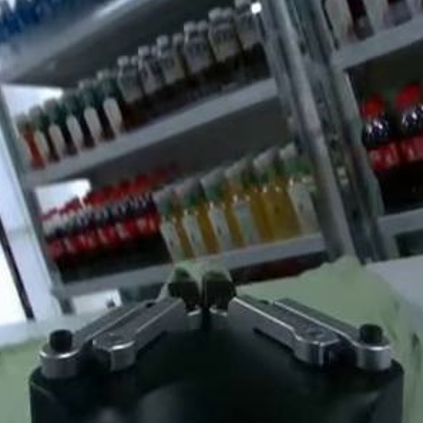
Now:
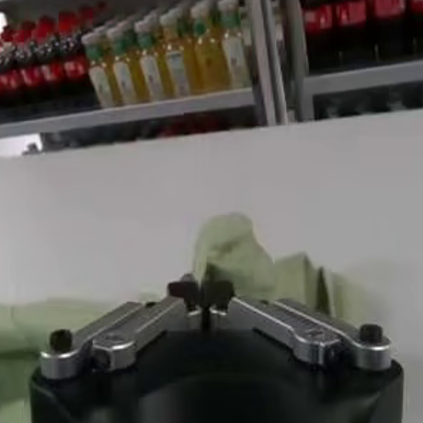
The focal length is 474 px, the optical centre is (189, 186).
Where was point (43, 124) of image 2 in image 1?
[119, 280]
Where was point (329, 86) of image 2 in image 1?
[411, 223]
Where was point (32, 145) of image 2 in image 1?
[109, 303]
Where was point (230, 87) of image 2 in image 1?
[299, 233]
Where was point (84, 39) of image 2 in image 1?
[155, 196]
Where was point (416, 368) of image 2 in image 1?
out of view
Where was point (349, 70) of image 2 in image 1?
out of view
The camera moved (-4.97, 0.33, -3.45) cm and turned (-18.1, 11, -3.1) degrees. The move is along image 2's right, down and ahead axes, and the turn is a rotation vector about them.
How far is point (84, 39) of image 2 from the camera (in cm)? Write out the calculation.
In image 1: (155, 196)
Lens distortion: small
Without the rotation = (155, 196) rotated by (18.1, -11, 3.1) degrees = (60, 35)
Shift in x = 60 - 84 = -24 px
Pixels from centre = 60 - 189 = -129 px
Depth = (focal length * move right - pixels from centre * move ahead) / shift = (474 * (-4.97) - (-129) * (-3.45)) / (-24) = (-2355.78 - 445.05) / (-24) = -2800.83 / (-24) = 116.7 cm
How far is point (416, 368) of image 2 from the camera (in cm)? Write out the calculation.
In image 1: out of view, so can't triangulate
Estimated depth ≈ 25.7 cm
